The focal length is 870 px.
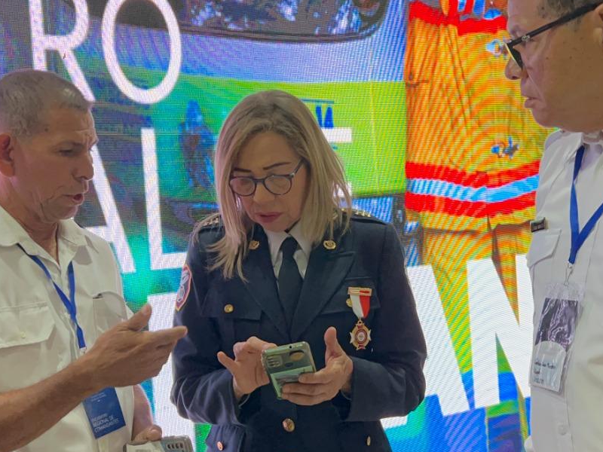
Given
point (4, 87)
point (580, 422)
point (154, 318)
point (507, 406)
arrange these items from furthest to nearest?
point (507, 406), point (154, 318), point (4, 87), point (580, 422)

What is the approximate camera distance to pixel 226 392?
209 cm

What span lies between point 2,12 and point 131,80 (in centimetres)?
49

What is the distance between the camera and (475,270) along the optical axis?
4038mm

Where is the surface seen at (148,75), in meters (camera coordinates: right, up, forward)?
(-0.54, 0.53, 3.04)

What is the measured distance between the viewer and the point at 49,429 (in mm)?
1773

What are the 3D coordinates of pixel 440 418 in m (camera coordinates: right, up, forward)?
(0.60, -0.84, 3.83)

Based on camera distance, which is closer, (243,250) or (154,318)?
(243,250)

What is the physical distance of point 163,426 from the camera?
119 inches

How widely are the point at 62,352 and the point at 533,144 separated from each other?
306cm

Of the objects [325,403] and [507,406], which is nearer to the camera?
[325,403]

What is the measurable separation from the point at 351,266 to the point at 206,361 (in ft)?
1.51

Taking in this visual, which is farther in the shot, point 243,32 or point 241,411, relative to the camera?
point 243,32

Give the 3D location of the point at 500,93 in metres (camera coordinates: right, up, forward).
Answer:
(0.93, 0.63, 4.20)

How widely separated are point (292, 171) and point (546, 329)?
30.0 inches

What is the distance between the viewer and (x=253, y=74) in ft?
11.0

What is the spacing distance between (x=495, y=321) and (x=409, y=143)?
0.93 metres

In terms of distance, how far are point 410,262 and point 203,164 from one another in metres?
1.10

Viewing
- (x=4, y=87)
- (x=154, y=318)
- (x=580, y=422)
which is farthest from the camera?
(x=154, y=318)

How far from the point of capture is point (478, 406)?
157 inches

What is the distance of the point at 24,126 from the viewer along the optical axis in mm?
1905

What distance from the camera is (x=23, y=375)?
1.79 meters

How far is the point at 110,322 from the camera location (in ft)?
6.80
